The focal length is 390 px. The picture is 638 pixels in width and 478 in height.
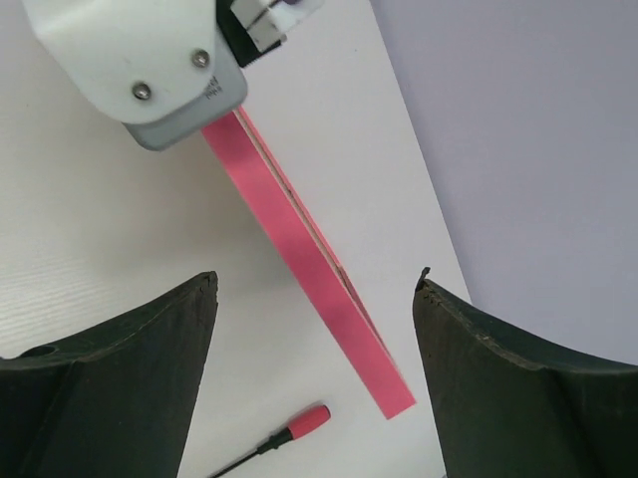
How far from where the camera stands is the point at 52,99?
40.3 cm

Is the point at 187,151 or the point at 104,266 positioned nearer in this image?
the point at 104,266

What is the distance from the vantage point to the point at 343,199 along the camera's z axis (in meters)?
0.57

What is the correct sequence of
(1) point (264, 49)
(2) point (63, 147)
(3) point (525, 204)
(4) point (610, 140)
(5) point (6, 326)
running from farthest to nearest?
(3) point (525, 204) → (4) point (610, 140) → (2) point (63, 147) → (5) point (6, 326) → (1) point (264, 49)

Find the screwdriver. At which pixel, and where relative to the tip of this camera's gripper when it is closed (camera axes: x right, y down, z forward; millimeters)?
[289, 435], offset (-34, 216, 312)

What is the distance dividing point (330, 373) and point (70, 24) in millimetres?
484

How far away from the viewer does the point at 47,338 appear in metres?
0.37

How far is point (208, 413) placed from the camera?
0.43 metres

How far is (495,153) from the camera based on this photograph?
58.2 centimetres

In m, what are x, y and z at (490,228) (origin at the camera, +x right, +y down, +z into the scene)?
(0.273, -0.016, 0.623)

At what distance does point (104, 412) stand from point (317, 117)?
0.55 meters

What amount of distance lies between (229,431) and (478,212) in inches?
19.12

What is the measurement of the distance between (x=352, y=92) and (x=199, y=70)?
1.793 feet

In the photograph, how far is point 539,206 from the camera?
0.55 m

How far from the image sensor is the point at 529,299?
0.60 meters

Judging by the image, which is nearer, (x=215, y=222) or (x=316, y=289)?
(x=316, y=289)

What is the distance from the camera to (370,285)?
0.57 meters

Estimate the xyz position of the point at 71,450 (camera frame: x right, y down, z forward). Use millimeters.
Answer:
(-43, 37, 67)
